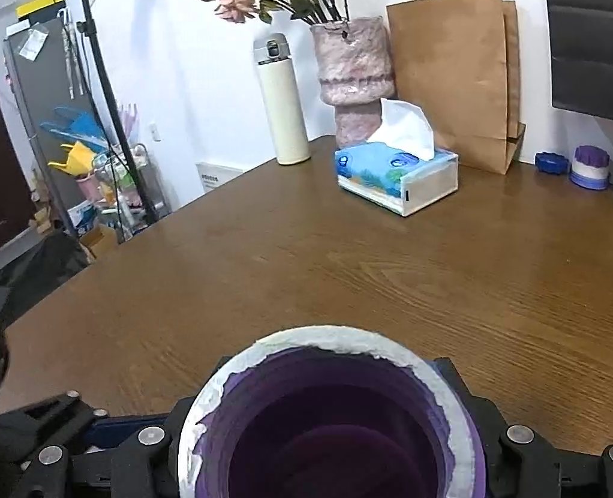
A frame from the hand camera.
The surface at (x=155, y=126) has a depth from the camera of 1533mm.
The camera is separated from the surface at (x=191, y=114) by 1234mm.
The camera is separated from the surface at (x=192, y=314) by 349mm.
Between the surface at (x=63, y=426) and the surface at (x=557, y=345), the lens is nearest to the surface at (x=63, y=426).
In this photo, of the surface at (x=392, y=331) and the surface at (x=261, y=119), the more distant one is the surface at (x=261, y=119).
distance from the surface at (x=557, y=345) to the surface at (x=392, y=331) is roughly 132mm
